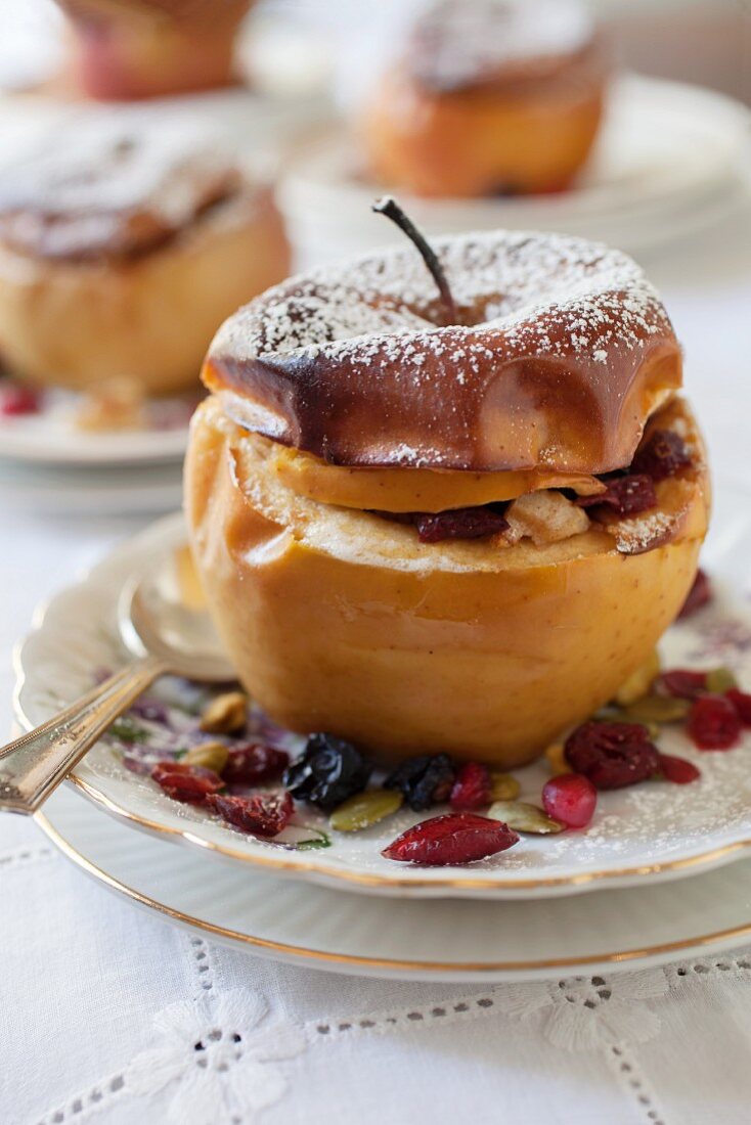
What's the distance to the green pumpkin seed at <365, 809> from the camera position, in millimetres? About 283 millimetres.
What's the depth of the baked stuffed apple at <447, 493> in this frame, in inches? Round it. About 11 inches.
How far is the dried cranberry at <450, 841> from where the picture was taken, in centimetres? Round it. About 27 centimetres.
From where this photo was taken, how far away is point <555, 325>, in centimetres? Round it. About 28 centimetres.
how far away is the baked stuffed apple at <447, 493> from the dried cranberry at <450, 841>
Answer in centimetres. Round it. About 5 centimetres.
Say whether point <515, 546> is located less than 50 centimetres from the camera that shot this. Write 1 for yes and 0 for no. 1
